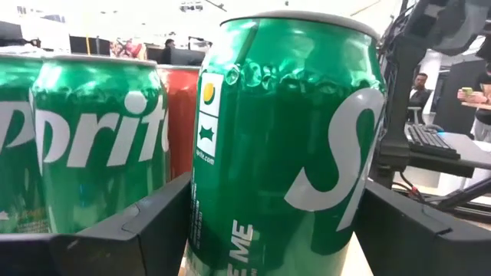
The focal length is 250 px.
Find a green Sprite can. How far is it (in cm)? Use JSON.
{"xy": [292, 88], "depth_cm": 6.3}
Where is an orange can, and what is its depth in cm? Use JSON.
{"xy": [178, 76], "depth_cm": 17.3}
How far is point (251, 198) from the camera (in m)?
0.072
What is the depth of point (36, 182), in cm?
14.6
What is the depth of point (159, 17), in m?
4.927
